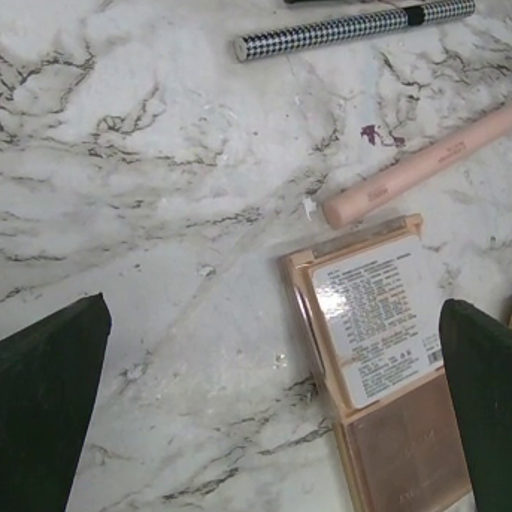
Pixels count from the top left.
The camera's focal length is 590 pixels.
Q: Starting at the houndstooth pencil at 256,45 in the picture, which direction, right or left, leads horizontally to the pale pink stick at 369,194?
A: right
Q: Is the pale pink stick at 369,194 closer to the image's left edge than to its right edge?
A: no
